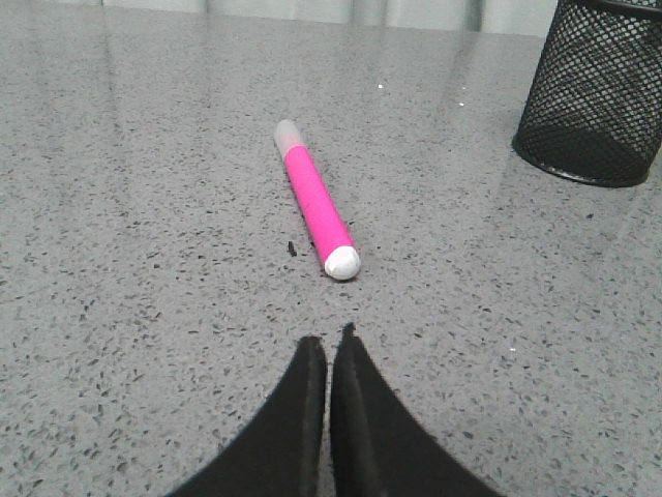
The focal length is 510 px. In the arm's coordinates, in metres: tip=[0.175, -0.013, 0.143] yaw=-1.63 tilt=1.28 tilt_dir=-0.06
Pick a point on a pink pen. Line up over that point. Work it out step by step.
Pink pen: pixel (316, 203)
Spot straight below the gripper: (324, 472)
Error right in the picture ≈ -0.004 m
Error up in the picture ≈ 0.122 m
Picture right, in the arm's axes = (cos(yaw), sin(yaw)) = (cos(-1.63), sin(-1.63)) = (-0.059, -0.998)
Picture up, in the arm's axes = (-sin(yaw), cos(yaw)) = (0.998, -0.059)
Move = error right × picture right + error up × picture up = -0.004 × (-0.059, -0.998) + 0.122 × (0.998, -0.059) = (0.122, -0.003) m
New position = tip + move = (0.175, -0.013) + (0.122, -0.003) = (0.297, -0.016) m
Distance to move = √(0.122² + (-0.003)²) = 0.122 m
Already lined up (within 0.02 m)? 0.122 ≥ 0.02, so no
